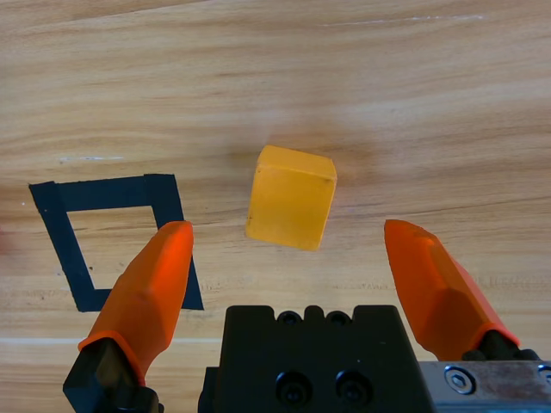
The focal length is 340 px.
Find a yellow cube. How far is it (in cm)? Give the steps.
Location: (295, 182)
Edges: (252, 189), (329, 206)
Span in pixels = sqrt((329 - 252)^2 + (206 - 189)^2) = 79 px
Actual span: about 3.7 cm
Depth = focal length * actual span / span in pixels = 340 * 3.7 / 79 = 15.9 cm
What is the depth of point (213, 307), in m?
0.24
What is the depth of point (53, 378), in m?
0.29
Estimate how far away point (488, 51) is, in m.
0.16
